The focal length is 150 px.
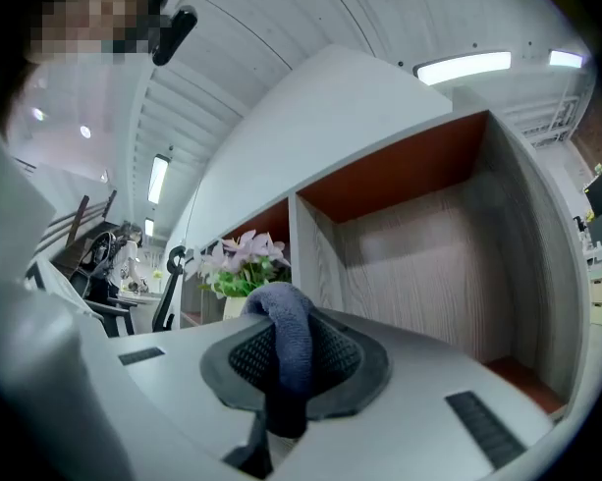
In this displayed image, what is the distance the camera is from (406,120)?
9.07 inches

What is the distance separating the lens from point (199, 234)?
0.96 m

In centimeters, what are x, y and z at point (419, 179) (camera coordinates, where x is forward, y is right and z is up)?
(15.9, 16.0, 8.2)

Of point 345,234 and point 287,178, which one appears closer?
point 345,234

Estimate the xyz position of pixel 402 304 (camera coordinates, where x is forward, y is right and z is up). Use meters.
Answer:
(0.186, 0.149, -0.096)

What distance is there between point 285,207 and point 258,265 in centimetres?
11.4

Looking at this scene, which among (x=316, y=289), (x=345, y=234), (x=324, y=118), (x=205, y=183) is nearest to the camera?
(x=316, y=289)

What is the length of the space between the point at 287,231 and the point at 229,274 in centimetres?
12.7

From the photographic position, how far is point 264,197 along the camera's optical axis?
0.49 m

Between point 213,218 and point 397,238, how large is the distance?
91.5 centimetres

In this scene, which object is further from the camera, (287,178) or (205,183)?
(205,183)

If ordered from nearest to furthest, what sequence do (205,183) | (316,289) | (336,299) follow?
(316,289)
(336,299)
(205,183)

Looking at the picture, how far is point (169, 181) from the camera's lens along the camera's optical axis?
1923mm

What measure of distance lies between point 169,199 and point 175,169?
36.81 inches

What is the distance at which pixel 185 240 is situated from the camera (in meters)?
1.31

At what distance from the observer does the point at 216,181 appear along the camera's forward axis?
103.7 centimetres

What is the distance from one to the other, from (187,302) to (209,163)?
1.87 m

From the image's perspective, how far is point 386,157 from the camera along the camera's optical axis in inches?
5.21

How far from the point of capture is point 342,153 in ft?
1.06

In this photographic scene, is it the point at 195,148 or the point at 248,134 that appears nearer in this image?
the point at 248,134

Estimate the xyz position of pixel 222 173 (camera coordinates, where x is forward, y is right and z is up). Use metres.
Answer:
(0.984, -0.593, 0.505)

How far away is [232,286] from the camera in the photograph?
0.22 meters

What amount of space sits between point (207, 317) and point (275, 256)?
25.5 centimetres
